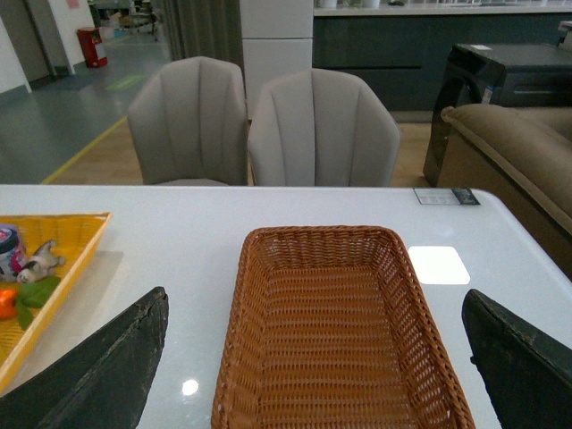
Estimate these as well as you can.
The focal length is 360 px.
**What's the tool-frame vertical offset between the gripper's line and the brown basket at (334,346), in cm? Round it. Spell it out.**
Down: thirty centimetres

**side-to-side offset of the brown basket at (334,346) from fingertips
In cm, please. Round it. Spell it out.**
Right: five centimetres

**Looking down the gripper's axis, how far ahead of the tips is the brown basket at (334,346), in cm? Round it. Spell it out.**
Twenty-four centimetres

